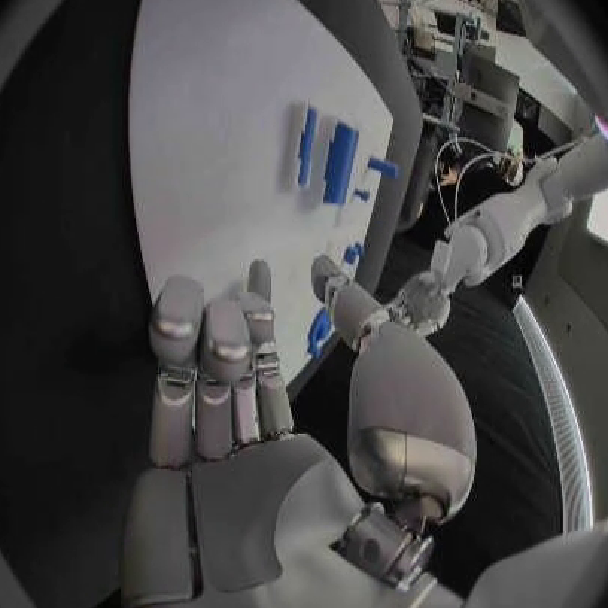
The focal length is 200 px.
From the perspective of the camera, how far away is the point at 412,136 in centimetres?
45.9

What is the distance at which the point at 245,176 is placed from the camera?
0.122 m

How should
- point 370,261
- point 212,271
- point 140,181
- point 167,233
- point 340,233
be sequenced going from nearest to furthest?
point 140,181, point 167,233, point 212,271, point 340,233, point 370,261

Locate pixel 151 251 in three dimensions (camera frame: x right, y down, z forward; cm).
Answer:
(-8.2, -2.4, 8.8)

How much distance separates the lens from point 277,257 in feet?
0.615

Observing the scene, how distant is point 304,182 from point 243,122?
6.6 centimetres

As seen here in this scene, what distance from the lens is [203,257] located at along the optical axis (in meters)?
0.120

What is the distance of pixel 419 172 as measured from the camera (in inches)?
45.44

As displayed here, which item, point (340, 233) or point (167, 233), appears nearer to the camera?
point (167, 233)

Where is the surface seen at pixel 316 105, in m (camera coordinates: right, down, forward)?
(0.013, -0.140, 0.145)

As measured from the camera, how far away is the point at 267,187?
14.3cm

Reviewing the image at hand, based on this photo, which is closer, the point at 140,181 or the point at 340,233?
the point at 140,181

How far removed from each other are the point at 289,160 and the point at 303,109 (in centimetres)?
3.7

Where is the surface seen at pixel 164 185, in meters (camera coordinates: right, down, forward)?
(-0.071, -0.050, 0.082)

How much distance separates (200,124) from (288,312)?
0.189 metres

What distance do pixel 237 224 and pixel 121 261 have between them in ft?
0.260

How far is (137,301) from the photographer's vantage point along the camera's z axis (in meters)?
0.090

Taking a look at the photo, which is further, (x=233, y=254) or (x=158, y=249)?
(x=233, y=254)

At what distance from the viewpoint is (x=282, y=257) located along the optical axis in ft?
0.636

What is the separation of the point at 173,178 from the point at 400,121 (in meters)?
0.455

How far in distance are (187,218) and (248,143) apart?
0.055m

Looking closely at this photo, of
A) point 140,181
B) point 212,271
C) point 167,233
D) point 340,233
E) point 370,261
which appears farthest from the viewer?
point 370,261

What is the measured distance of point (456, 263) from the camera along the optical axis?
1.040 feet
